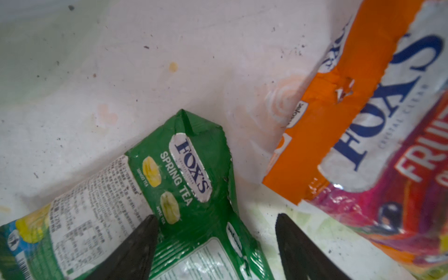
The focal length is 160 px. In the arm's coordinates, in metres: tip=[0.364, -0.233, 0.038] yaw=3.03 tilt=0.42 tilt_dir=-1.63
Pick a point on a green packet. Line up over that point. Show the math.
Green packet: at (170, 179)
Going straight down, the gripper lands at: (217, 219)
Error right in the picture: about -0.030 m
Error up in the picture: about 0.025 m
Picture right, in the arm's axes = (cos(yaw), sin(yaw)) = (cos(3.03), sin(3.03)) = (-0.994, 0.111)
Picture up, in the arm's axes = (-sin(yaw), cos(yaw)) = (-0.111, -0.994)
Move = error right * picture right + error up * picture up = -0.030 * (-0.994, 0.111) + 0.025 * (-0.111, -0.994) = (0.027, -0.028) m
New position = tip + move = (0.364, -0.233) + (0.027, -0.028) = (0.391, -0.261) m
Distance to move = sqrt(0.027^2 + (-0.028)^2) = 0.039 m
Already lined up (within 0.02 m)? 0.039 >= 0.02, so no
